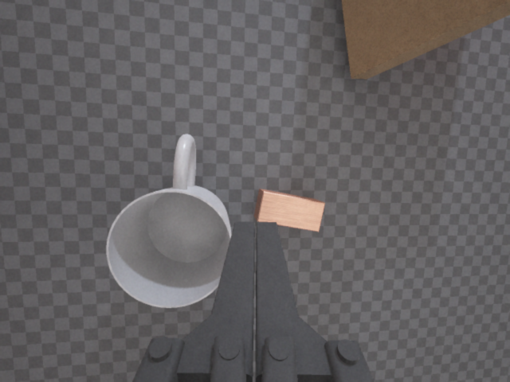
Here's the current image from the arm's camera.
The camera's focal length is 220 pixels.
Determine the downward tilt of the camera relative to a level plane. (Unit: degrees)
81

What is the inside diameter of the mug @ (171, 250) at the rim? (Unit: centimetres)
8.0

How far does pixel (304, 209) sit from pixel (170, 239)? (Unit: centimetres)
13.1

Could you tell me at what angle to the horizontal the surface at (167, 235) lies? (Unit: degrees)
0

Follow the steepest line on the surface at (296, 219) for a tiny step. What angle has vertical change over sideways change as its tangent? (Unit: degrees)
0

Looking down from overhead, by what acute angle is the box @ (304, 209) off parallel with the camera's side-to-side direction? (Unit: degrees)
11

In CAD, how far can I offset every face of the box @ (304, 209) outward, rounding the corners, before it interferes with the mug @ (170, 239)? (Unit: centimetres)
2.5

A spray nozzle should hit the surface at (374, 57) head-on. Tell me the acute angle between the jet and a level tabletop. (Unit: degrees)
22

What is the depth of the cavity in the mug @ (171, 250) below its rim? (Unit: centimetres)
6.8

